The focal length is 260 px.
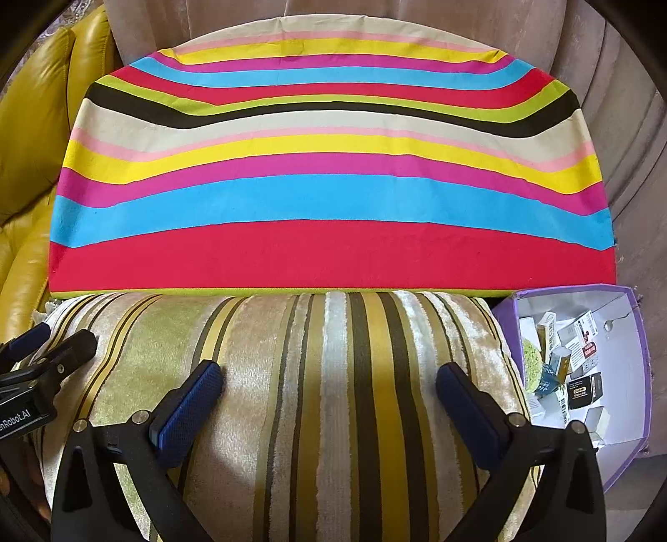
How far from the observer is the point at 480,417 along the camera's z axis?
6.6 cm

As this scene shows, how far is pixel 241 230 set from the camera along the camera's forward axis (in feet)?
0.698

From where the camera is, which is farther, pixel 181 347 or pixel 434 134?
pixel 434 134

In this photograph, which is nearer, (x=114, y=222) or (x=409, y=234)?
(x=409, y=234)

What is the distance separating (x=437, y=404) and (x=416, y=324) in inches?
1.84

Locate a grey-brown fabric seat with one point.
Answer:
(616,84)

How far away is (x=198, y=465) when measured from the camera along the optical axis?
71mm

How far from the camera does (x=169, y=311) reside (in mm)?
135

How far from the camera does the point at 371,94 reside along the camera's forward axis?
0.363 meters

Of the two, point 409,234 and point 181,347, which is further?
point 409,234

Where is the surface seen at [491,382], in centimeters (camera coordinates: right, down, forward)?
(8.2, 4.8, 10.6)

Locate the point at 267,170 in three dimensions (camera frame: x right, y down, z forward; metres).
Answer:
(-0.066, -0.126, 0.250)

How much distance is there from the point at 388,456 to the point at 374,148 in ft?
0.972

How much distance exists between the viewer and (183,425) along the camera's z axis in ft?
0.220

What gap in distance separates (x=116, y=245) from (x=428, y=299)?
1.028 feet

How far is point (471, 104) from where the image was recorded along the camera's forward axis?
1.154 feet

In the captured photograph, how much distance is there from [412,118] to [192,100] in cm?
39.0

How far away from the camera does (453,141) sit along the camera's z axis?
289mm
